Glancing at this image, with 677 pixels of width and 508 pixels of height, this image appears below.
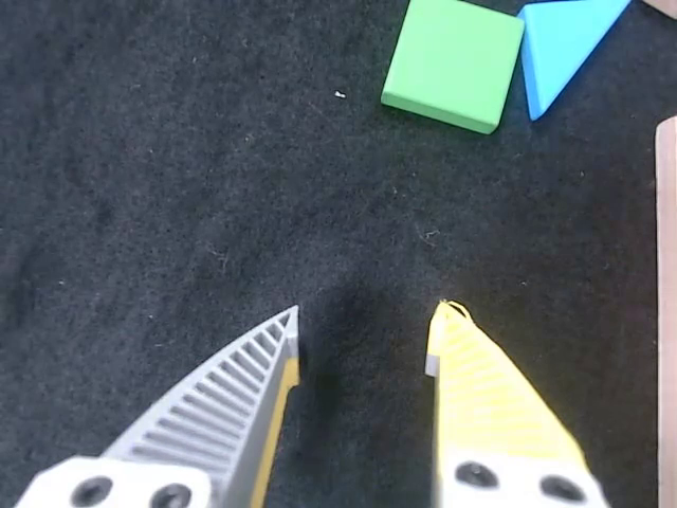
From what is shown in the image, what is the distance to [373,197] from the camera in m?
0.14

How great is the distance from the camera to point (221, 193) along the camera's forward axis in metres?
0.14

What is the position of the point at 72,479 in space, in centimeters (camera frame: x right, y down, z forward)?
(-3.9, 3.3, 7.0)

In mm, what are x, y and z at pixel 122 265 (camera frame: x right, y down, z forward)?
(-63, 3, 141)

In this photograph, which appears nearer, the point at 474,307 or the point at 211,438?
the point at 211,438

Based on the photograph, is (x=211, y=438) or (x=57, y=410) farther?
(x=57, y=410)

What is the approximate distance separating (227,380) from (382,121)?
0.09 metres

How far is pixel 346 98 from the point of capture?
0.15m

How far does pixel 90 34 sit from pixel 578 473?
0.17 m

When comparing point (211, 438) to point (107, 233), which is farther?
point (107, 233)

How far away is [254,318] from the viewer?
5.47 inches

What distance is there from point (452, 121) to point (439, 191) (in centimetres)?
2.1

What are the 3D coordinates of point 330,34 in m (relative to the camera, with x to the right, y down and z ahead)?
(-0.002, -0.068, 0.148)

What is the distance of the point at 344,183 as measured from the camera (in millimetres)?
143

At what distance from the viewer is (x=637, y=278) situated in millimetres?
141

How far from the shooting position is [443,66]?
0.14 meters

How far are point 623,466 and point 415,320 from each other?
71 millimetres

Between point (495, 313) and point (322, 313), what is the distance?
0.05 m

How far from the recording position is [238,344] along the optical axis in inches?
4.32

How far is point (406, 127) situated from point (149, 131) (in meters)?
0.08

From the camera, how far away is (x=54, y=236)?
0.14 m
